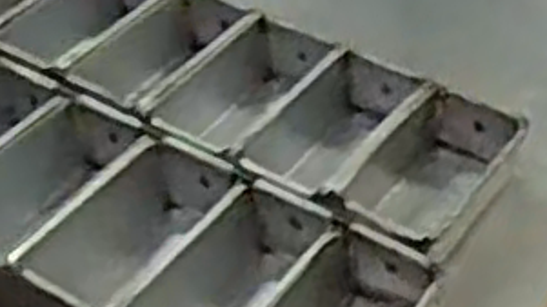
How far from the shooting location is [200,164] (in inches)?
31.73

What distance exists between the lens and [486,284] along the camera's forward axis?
821 millimetres

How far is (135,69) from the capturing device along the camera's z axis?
938 mm

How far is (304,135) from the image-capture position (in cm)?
87.3

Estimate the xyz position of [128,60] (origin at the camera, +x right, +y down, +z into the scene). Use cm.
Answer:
(-11.5, -7.3, 93.2)

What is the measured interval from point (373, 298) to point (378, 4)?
39.9cm

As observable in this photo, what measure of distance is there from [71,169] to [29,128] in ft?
0.145

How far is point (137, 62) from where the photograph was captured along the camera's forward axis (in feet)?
3.073

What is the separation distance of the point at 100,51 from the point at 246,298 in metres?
0.246

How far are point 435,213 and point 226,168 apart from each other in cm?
15.6

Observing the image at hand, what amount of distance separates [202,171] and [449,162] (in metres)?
0.196

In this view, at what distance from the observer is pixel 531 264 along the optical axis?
2.722ft

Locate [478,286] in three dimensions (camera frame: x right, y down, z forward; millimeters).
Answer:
(149, 96, 820)

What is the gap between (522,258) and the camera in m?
0.832

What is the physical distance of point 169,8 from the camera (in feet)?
3.080

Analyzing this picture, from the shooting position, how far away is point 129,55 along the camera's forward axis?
930mm

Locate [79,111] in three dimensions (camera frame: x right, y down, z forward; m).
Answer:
(-0.139, -0.029, 0.840)

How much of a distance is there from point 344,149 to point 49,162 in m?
0.222
